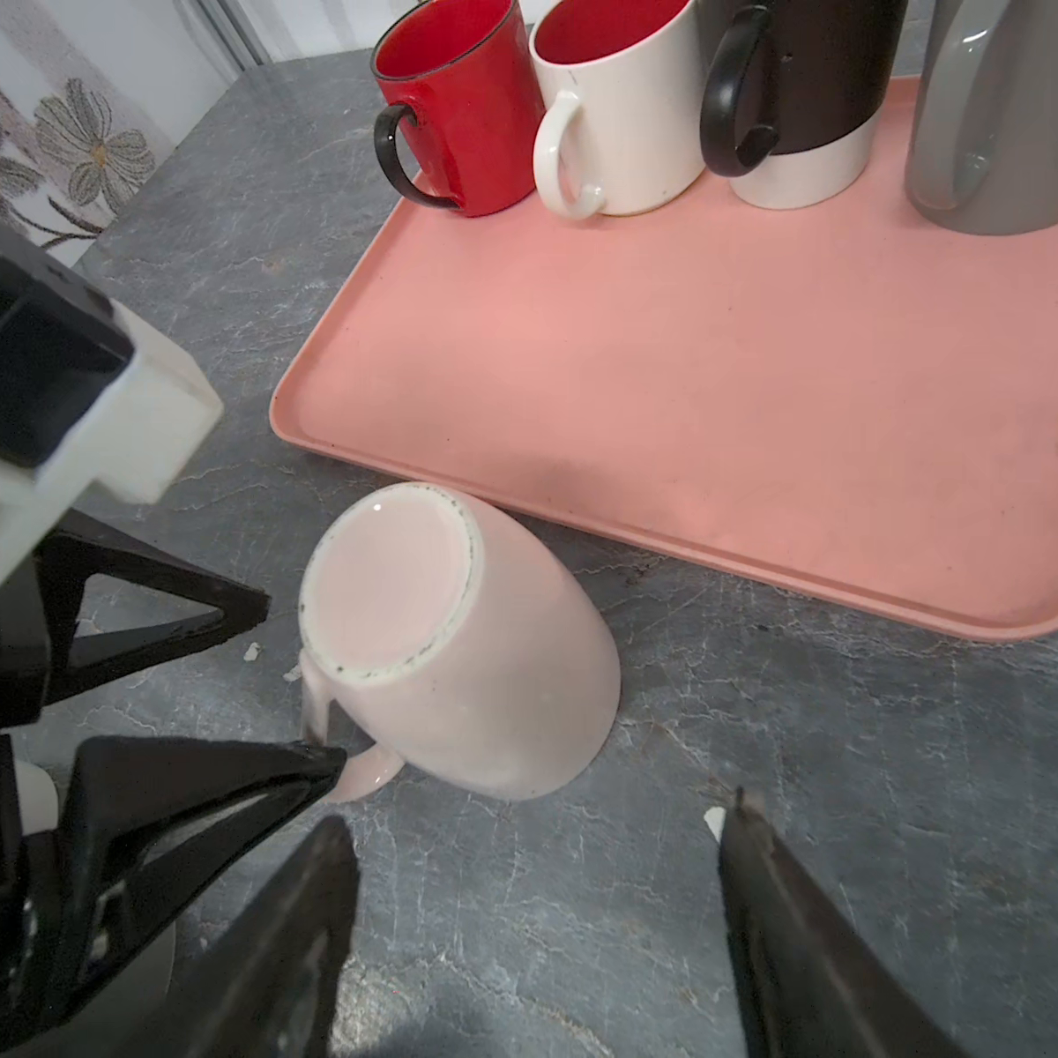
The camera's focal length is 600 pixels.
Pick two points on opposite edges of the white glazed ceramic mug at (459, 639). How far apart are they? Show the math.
True span ~ 8.2 cm
Edge pixels: (458, 493), (461, 787)
Span in the image = sqrt((461 - 458)**2 + (787 - 493)**2) = 294 px
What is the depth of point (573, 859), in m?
0.20
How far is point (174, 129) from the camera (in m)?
0.66
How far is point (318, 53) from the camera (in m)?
0.67
